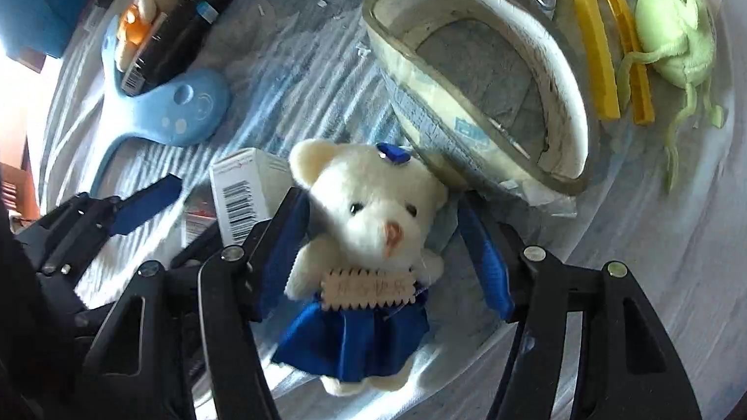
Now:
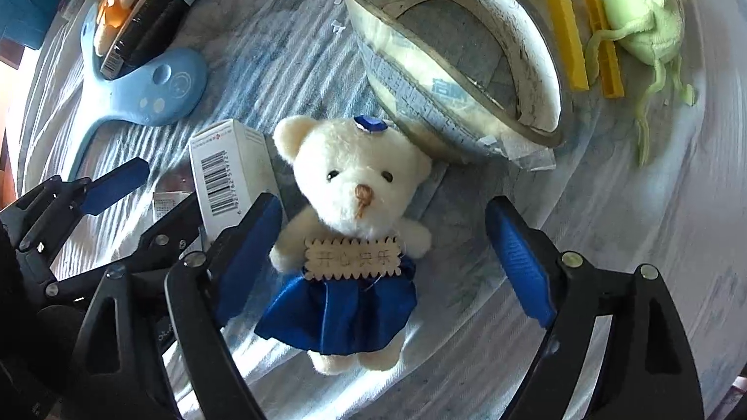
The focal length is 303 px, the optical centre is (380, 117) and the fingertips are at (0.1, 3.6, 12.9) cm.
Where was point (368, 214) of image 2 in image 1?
[396, 252]
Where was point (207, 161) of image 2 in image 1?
[229, 190]
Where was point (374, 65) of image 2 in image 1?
[397, 98]
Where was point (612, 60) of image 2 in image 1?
[643, 84]
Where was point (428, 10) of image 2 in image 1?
[456, 31]
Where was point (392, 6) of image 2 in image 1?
[418, 29]
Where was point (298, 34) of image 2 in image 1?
[322, 56]
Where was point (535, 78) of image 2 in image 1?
[564, 114]
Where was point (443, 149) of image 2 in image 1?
[464, 185]
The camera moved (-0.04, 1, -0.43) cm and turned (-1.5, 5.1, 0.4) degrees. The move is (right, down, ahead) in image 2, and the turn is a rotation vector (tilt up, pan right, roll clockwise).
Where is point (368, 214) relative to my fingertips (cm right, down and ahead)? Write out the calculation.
In image 1: (396, 252)
Lens distortion: too large to triangulate
Depth by eye ≈ 9.8 cm
Right of the camera ≈ -0.4 cm
Down from the camera ≈ 3.3 cm
Offset = (right, down, depth) − fingertips = (-0.4, 3.3, 9.8) − (0.1, 3.6, 12.9) = (-0.5, -0.3, -3.1) cm
Between the fingers? maybe
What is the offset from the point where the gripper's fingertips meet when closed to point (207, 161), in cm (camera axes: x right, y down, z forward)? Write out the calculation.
In image 1: (229, 190)
Lens distortion: too large to triangulate
Depth by eye ≈ 12.0 cm
Right of the camera ≈ -7.8 cm
Down from the camera ≈ 2.0 cm
Offset = (right, down, depth) − fingertips = (-7.8, 2.0, 12.0) − (0.1, 3.6, 12.9) = (-7.9, -1.6, -0.9) cm
Between the fingers? no
